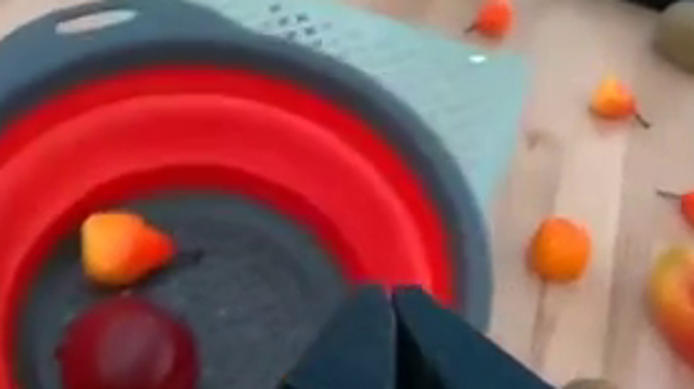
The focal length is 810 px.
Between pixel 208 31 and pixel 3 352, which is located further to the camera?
pixel 208 31

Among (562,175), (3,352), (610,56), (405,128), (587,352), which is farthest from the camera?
(610,56)

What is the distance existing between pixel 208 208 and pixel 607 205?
36.7 centimetres

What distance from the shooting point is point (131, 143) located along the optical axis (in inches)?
13.20

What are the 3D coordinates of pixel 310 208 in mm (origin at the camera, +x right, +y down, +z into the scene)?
(-16, 6, 347)

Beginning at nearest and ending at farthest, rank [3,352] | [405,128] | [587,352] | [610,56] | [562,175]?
[3,352]
[405,128]
[587,352]
[562,175]
[610,56]

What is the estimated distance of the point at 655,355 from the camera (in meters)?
0.55

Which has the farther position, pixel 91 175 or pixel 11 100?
pixel 91 175

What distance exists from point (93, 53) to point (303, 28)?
0.545 feet

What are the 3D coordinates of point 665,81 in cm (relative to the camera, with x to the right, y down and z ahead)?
(27.8, -10.0, 71.9)

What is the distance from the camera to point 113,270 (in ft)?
1.04

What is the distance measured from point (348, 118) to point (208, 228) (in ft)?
0.27

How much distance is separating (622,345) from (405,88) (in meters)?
0.24

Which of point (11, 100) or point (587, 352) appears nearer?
point (11, 100)

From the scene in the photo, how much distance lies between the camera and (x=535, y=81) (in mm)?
690

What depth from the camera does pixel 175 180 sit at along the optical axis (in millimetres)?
353

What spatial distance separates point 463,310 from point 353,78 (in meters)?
0.11

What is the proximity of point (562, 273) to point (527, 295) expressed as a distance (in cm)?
2.9

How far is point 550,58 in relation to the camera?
712mm

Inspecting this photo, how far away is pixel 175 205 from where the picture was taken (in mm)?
355

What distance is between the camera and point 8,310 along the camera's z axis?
0.30 meters

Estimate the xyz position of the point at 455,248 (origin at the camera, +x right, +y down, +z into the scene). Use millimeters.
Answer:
(38, 19, 289)

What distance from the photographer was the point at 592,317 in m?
0.56
